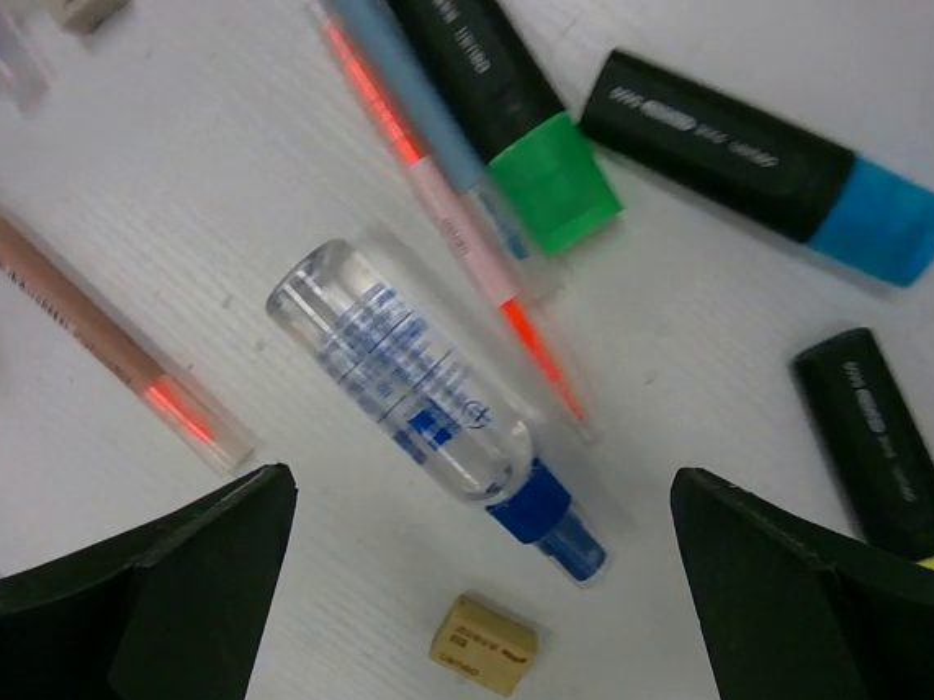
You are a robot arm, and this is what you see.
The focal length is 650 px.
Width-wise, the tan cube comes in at 34 mm.
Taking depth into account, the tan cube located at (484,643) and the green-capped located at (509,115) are 168 mm apart.
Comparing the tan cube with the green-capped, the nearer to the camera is the green-capped.
